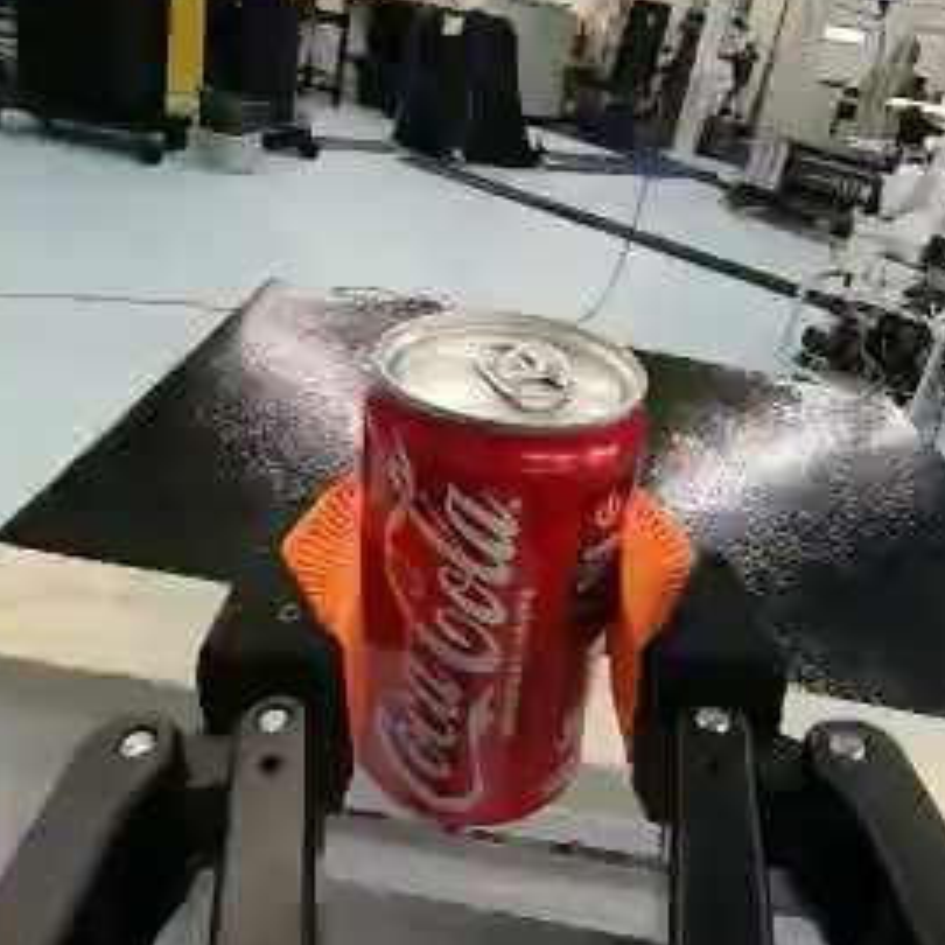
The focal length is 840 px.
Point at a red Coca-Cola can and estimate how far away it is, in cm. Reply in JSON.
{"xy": [502, 414], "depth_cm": 15.1}
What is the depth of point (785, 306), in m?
3.985
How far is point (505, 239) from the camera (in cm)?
407.9
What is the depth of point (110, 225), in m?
3.137
